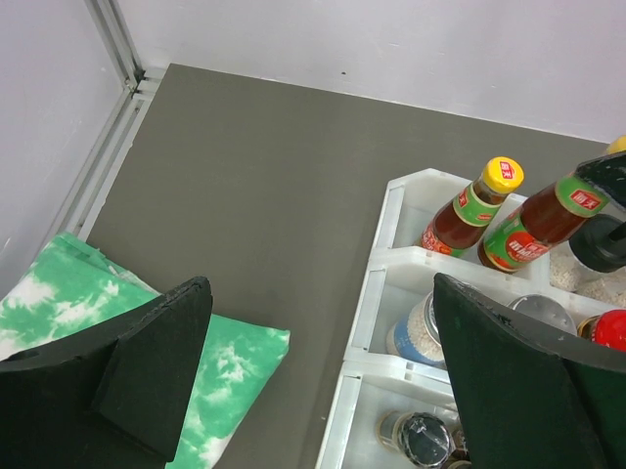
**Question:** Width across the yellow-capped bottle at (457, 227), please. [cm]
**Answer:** 4 cm.

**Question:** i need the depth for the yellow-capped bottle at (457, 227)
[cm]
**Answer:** 39 cm.

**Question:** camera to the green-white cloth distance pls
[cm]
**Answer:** 39 cm.

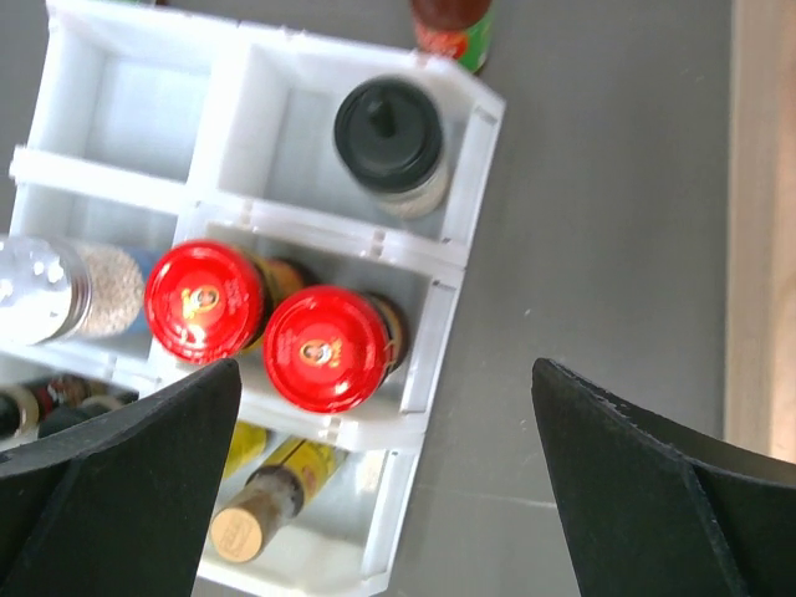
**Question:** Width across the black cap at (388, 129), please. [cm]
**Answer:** 6 cm.

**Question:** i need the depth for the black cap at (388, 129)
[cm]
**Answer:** 27 cm.

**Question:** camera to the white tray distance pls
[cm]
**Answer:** 40 cm.

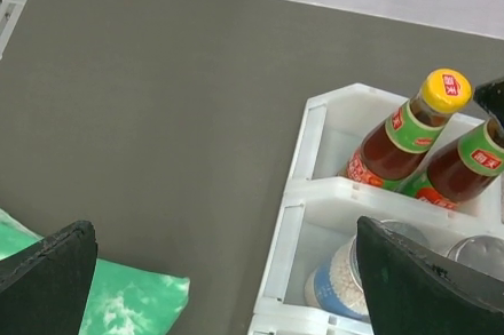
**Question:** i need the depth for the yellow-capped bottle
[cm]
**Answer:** 38 cm.

